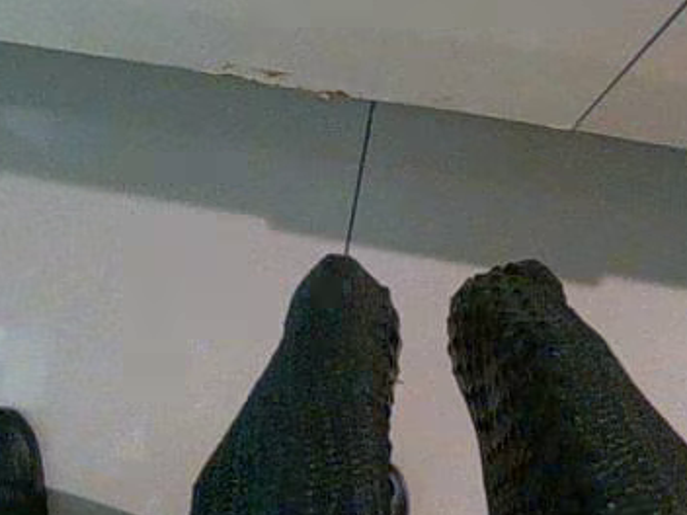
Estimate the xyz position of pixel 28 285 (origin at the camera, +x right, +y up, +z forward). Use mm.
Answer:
(-267, -24, 676)

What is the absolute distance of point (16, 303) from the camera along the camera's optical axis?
67.4 centimetres

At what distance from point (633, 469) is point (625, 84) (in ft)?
1.585

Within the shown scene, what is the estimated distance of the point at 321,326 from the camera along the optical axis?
77mm

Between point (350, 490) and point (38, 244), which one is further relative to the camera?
point (38, 244)

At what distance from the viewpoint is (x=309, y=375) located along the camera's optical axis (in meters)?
0.070

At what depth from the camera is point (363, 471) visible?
0.062m

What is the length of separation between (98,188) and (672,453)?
66.3 centimetres

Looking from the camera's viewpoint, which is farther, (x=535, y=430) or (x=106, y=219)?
(x=106, y=219)

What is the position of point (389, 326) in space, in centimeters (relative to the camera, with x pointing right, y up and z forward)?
(0.5, -0.8, 8.8)

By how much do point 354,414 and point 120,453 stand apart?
24.94 inches

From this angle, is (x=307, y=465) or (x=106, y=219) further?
(x=106, y=219)

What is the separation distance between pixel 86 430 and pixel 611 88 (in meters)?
0.489

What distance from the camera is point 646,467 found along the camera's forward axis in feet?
0.209

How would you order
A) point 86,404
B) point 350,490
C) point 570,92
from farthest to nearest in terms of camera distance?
point 86,404 → point 570,92 → point 350,490

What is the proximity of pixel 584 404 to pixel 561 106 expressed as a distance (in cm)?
52.1

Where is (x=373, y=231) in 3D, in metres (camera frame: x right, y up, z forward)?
(0.026, 0.023, 0.662)

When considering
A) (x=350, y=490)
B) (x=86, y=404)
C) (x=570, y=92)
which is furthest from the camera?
(x=86, y=404)

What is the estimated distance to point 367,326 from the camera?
0.079m

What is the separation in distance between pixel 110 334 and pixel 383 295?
0.611 metres

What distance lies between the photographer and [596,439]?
0.066 meters

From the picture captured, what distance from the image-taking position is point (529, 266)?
0.332 feet

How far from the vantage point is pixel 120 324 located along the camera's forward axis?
0.667 m
